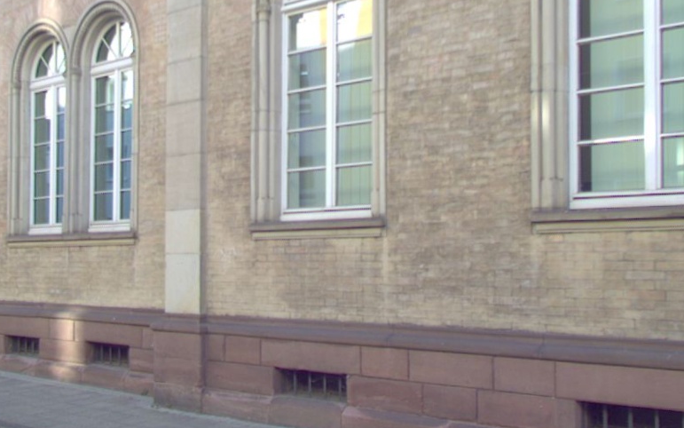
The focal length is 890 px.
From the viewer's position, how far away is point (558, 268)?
6.54 m

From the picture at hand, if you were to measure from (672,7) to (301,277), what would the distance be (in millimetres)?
3611

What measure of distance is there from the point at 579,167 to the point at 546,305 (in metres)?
1.02

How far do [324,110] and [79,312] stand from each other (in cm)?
412

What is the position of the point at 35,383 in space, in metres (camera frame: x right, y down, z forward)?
(-3.75, 2.02, 10.47)

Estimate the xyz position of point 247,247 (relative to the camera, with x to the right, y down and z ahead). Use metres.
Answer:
(-0.91, 0.31, 8.42)

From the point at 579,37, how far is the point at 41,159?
25.8ft

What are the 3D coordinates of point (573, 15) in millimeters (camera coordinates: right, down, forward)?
(1693, -1422, 6806)

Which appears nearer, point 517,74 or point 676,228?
point 676,228

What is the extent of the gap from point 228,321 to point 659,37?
14.7ft

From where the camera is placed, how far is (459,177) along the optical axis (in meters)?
7.03

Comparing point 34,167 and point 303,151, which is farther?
point 34,167

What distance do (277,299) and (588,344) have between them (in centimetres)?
295

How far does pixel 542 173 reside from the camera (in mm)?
6624

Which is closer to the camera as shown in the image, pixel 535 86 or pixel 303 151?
pixel 535 86

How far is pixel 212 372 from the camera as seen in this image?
28.0ft

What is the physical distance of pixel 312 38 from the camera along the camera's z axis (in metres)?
8.94

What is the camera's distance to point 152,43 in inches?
390

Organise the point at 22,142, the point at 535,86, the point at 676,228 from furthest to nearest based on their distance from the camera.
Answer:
the point at 22,142, the point at 535,86, the point at 676,228

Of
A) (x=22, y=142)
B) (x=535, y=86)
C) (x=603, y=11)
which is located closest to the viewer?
(x=535, y=86)

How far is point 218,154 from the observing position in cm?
872

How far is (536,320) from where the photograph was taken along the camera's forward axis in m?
6.61

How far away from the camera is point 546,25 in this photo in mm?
6670
